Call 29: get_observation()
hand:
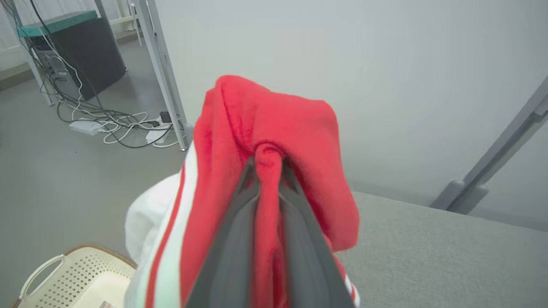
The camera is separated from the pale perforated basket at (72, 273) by 56.4 cm.
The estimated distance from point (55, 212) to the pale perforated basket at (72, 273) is 39.2 cm.
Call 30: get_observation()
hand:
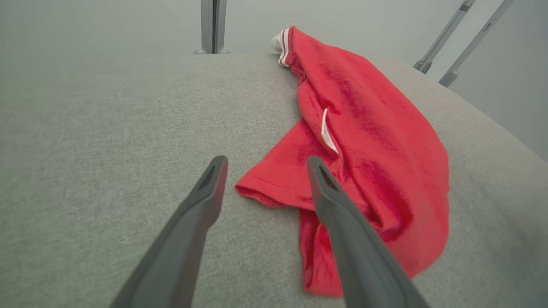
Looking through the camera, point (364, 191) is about 14.8 cm away.
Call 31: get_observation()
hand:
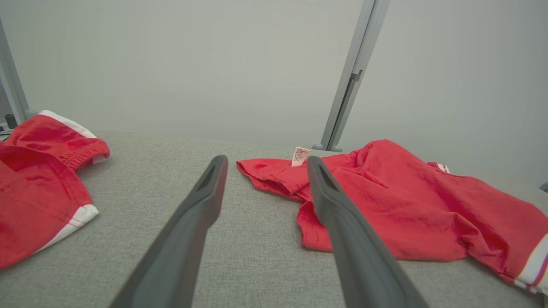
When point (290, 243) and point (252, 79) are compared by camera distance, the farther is point (252, 79).
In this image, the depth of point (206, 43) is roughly 57.6 cm.
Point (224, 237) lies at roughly 20.9 cm from the camera.
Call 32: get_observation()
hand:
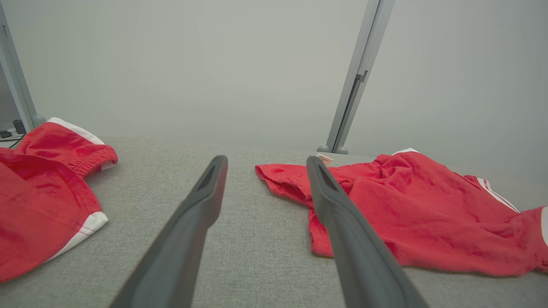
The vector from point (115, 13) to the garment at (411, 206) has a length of 76.7 cm.
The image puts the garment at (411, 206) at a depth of 23.6 cm.
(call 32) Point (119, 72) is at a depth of 60.1 cm.
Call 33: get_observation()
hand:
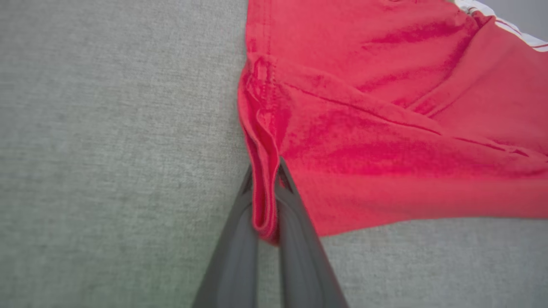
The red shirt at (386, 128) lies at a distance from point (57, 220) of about 16.8 cm.
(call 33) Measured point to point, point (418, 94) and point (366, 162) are 7.2 cm apart.
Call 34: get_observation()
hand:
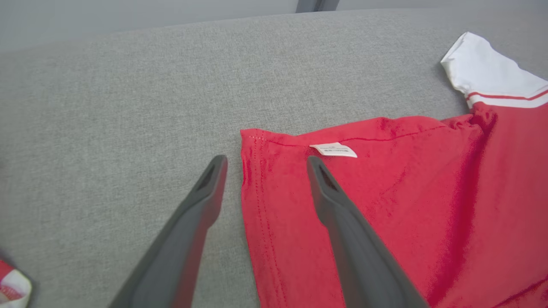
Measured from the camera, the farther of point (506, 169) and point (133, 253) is point (506, 169).
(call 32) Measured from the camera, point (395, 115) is 69.1 cm away.
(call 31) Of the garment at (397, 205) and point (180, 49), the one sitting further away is point (180, 49).
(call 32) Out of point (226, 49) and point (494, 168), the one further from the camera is point (494, 168).
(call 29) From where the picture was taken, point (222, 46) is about 58.9 cm away.
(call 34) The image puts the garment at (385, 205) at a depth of 16.5 cm.
